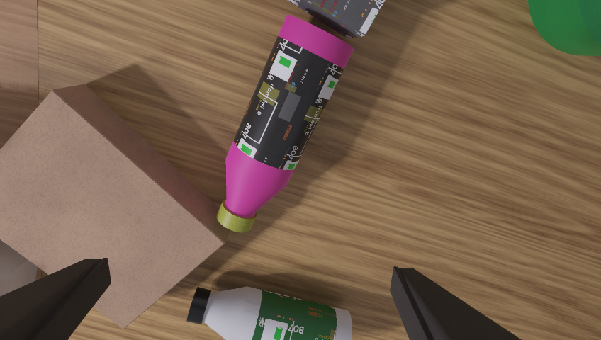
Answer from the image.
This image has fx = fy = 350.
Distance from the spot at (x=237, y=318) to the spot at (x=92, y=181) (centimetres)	16 cm
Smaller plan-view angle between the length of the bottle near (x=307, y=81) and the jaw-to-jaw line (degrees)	67 deg
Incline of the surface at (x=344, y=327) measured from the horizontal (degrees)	63 deg
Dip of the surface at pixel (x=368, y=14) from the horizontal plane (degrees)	0 deg
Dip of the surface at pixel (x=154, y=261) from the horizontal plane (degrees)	0 deg
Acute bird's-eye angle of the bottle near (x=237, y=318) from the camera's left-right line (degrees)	17 deg
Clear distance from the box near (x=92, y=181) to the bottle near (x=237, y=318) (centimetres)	2 cm
